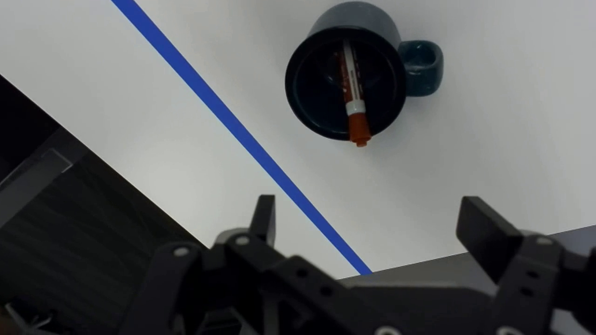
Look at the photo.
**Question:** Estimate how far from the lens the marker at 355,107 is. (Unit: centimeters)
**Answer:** Measured from the camera, the marker at 355,107 is 29.2cm away.

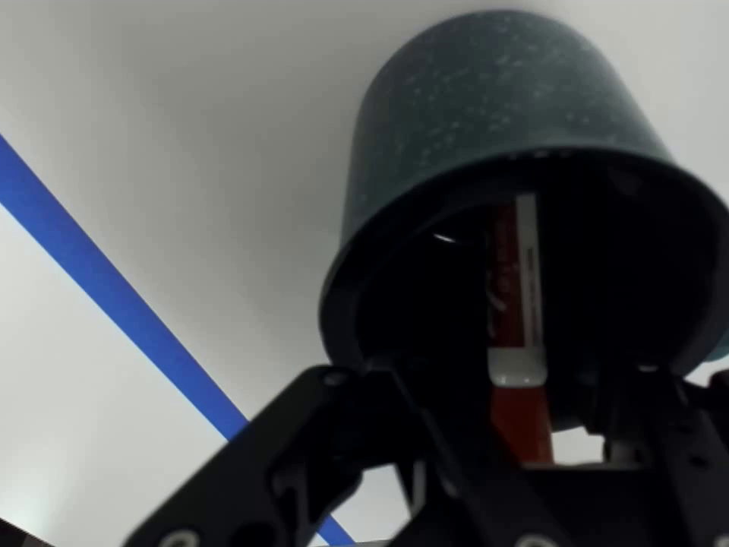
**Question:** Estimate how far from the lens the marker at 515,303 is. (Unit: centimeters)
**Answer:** Measured from the camera, the marker at 515,303 is 15.1cm away.

